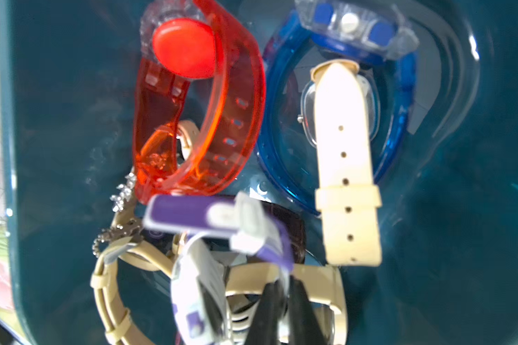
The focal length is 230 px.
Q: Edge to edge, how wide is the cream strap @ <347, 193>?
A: It measures about 1.4 cm.
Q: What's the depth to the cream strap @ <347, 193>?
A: I'd estimate 6.2 cm.
